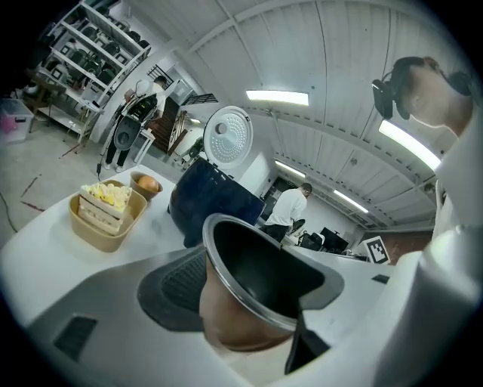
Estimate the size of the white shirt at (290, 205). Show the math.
Physical size ≈ 50.5 cm
Endpoints: (279, 224), (299, 190)
Apparent size = √((299 - 279)² + (224 - 190)²) = 39 px
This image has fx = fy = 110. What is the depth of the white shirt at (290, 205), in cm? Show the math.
Depth = focal length × physical size / apparent size = 110 × 50.5 / 39 = 142.4 cm
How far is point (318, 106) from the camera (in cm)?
146.9
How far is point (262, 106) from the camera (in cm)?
234.4
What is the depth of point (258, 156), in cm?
369.2
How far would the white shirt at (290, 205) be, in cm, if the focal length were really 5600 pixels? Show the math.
Depth = focal length × physical size / apparent size = 5600 × 50.5 / 39 = 7251.3 cm
